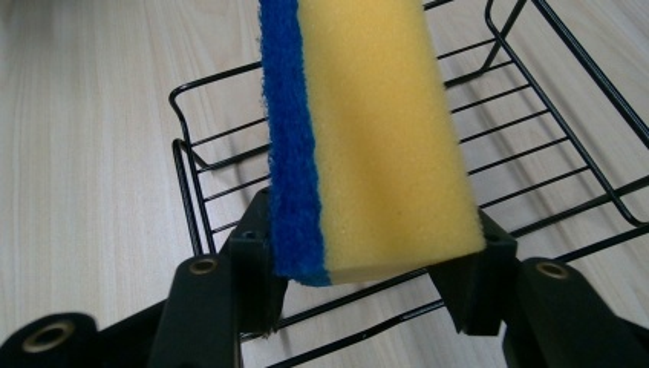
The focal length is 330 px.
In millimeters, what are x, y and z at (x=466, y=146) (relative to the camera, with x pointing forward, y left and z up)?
(211, -90, 24)

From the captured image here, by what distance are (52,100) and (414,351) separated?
0.31 meters

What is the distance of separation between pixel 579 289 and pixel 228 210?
0.600 ft

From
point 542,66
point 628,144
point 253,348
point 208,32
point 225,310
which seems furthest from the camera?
point 208,32

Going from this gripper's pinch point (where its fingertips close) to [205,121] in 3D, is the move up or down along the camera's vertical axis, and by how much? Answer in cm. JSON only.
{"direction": "up", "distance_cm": 5.0}

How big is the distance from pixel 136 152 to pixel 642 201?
318mm

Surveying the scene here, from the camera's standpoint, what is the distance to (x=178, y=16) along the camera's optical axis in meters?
0.27

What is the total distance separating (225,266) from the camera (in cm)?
7.1

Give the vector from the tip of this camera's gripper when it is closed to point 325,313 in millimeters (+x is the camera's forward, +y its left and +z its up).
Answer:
(72, 8, -65)

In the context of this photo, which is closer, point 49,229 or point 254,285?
point 254,285

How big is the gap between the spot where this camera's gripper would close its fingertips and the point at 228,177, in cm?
12.8

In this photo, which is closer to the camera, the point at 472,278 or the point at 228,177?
the point at 472,278

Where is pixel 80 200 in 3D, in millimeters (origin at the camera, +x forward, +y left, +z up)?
(223, 164, -11)

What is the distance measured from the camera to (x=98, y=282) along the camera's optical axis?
20.2 cm

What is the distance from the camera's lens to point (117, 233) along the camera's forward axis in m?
0.21

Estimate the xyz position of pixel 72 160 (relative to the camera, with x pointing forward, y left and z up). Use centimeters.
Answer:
(23.5, 17.9, 1.7)

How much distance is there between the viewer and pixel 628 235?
13.6 centimetres

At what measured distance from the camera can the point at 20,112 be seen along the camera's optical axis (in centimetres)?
25.4

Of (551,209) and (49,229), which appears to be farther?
(49,229)

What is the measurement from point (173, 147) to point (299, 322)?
11.7 centimetres

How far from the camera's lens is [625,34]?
0.23 m

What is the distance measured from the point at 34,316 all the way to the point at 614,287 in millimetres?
330

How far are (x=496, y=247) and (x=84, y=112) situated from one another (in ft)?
0.94

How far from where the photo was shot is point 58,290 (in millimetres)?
202

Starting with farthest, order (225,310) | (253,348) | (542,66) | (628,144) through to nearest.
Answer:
(542,66) > (628,144) > (253,348) > (225,310)

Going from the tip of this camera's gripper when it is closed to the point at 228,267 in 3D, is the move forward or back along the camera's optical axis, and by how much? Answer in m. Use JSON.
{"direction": "back", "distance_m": 0.042}

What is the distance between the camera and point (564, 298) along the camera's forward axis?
0.198 ft
